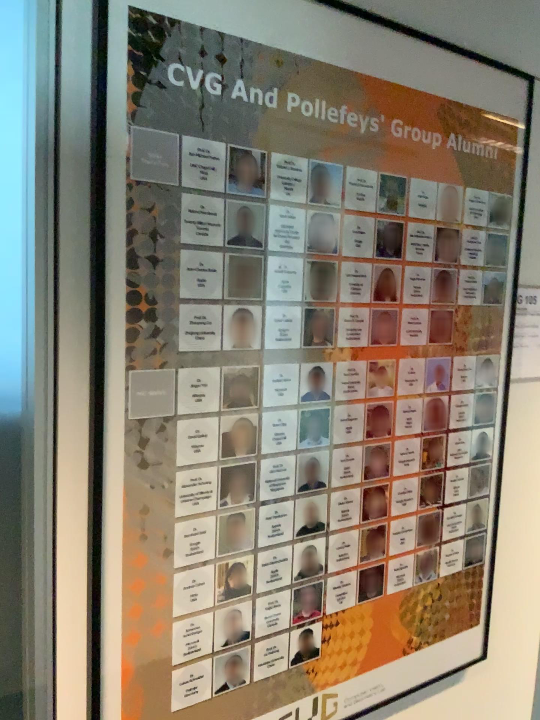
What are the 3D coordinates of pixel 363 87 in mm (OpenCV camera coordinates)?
(161, -454, 1033)

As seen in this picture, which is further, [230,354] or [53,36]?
[230,354]

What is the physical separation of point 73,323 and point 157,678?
0.56 m

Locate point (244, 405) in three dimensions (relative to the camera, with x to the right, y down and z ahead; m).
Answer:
(-0.04, 0.09, 0.97)

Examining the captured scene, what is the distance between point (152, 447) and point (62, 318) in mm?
227

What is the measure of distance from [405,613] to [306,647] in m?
0.25

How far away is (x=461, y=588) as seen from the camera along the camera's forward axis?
133 cm

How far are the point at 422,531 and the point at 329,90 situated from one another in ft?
2.83

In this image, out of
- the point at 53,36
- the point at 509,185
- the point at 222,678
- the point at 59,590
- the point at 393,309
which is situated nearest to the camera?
the point at 53,36

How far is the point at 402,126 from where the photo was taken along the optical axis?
1.09 metres

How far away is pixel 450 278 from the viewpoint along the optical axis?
1200mm

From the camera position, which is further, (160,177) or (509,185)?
(509,185)

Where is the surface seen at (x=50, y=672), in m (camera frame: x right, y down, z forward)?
(-0.32, 0.46, 0.87)

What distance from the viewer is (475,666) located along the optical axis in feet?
4.65

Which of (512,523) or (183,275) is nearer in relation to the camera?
(183,275)

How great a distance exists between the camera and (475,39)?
3.95ft

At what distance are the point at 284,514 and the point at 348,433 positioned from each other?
0.19 metres

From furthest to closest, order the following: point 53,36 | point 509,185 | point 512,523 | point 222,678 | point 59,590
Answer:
point 512,523
point 509,185
point 222,678
point 59,590
point 53,36

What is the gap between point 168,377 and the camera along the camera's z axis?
2.93 ft

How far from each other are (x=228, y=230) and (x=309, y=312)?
0.20 meters

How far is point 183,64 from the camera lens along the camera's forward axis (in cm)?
85

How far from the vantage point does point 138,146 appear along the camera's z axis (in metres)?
0.83

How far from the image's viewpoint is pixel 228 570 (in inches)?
38.8
